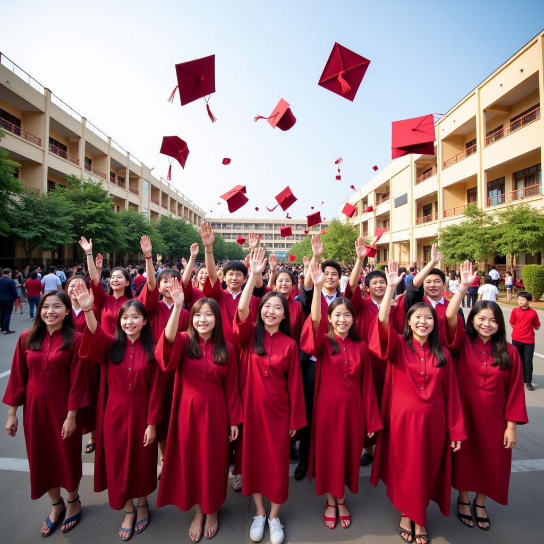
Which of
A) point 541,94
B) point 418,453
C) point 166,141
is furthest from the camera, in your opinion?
point 541,94

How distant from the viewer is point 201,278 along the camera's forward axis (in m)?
3.82

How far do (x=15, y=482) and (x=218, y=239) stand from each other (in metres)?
46.5

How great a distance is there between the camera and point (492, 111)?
18250mm

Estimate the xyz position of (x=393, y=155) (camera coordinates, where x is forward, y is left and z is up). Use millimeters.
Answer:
(4059, -1563, 1495)

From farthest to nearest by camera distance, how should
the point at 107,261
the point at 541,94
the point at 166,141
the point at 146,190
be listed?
the point at 146,190 → the point at 107,261 → the point at 541,94 → the point at 166,141

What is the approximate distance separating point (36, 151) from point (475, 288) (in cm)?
2365

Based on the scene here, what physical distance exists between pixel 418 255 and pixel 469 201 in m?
6.14

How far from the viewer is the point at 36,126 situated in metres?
19.0

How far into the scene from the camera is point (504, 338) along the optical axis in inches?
96.9

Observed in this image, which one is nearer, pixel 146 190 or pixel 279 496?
pixel 279 496

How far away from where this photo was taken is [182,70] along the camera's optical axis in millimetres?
3775

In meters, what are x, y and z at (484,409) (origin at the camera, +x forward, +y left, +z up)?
(2.40, -1.62, -1.05)

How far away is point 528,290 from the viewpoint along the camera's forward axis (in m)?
13.7

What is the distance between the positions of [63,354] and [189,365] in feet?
3.20

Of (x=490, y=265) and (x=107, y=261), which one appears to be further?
(x=107, y=261)

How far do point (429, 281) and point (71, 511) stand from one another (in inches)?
142

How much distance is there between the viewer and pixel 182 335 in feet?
8.05

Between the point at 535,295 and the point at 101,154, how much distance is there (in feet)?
102

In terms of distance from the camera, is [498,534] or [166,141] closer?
[498,534]

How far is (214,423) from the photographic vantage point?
231 centimetres

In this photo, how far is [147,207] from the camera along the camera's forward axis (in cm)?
3547

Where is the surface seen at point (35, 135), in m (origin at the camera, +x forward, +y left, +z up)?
(18.98, 14.16, 8.20)
